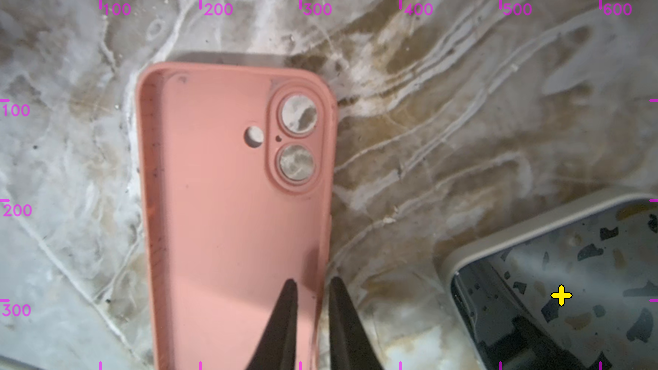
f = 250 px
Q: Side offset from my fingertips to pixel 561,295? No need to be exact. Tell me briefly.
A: Relative to the jaws, the side-to-side position of pixel 561,295 is 4 inches to the right.
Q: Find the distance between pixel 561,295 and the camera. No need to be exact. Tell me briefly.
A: Pixel 561,295 is at a depth of 4 inches.
